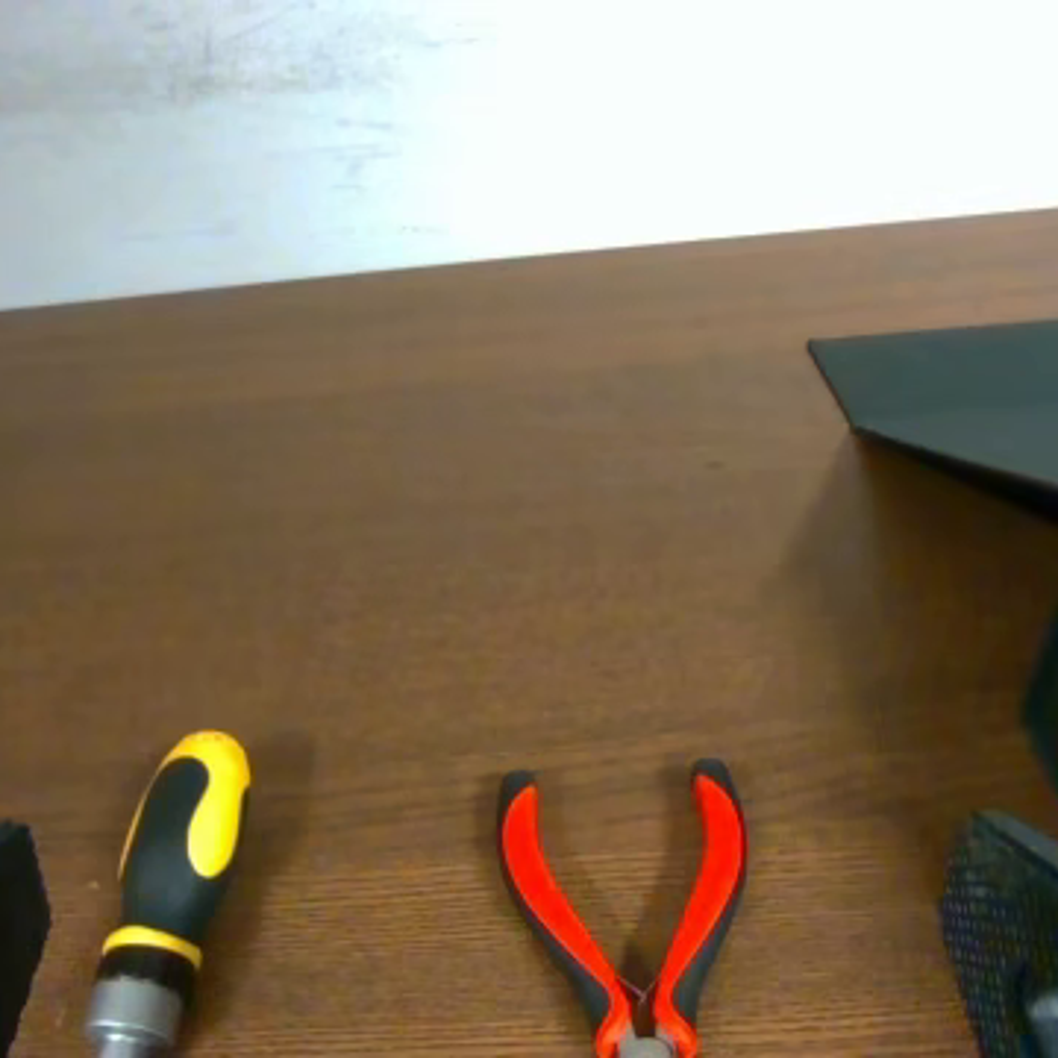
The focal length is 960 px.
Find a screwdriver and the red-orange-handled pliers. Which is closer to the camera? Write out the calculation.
Screwdriver: pixel (186, 824), depth ≈ 25.3 cm
Red-orange-handled pliers: pixel (677, 988), depth ≈ 22.7 cm
Depths: 22.7 < 25.3
Closer: red-orange-handled pliers
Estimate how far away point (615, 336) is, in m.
0.513
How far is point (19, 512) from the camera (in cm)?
42.8
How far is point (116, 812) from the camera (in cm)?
29.5
